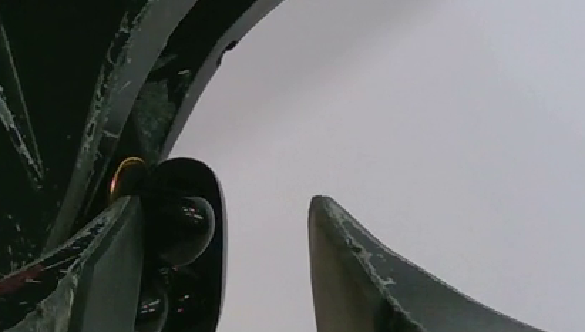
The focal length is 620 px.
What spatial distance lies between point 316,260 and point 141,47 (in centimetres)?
5.8

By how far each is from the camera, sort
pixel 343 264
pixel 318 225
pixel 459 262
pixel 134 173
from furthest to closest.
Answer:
pixel 459 262 > pixel 134 173 > pixel 318 225 > pixel 343 264

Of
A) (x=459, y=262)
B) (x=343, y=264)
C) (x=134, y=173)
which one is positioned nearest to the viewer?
(x=343, y=264)

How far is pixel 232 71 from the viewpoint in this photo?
757 mm

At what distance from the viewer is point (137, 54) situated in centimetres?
12.5

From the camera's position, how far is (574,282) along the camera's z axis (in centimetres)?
57.4

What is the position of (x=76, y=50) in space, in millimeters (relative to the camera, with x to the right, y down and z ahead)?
(-48, -25, 131)

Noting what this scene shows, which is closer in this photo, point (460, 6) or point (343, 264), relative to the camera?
point (343, 264)

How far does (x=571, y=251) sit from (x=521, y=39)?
21.5 cm

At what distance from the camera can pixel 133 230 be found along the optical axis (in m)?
0.13

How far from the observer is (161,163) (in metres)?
0.17

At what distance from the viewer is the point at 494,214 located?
61.0cm

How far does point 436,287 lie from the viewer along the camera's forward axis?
96 mm

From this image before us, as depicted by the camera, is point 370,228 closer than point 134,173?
No

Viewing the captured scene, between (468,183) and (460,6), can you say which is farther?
(460,6)

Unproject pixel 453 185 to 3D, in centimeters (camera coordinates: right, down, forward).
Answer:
(15.8, 1.9, 63.0)

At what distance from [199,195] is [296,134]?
54.9 centimetres

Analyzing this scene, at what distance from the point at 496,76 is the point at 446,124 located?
70 mm

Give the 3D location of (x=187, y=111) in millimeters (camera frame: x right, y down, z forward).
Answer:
(-30, -15, 172)

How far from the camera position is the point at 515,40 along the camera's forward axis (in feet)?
2.11

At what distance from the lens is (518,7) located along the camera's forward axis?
25.57 inches

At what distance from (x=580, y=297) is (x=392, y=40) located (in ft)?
1.03

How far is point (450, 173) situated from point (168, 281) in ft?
1.66
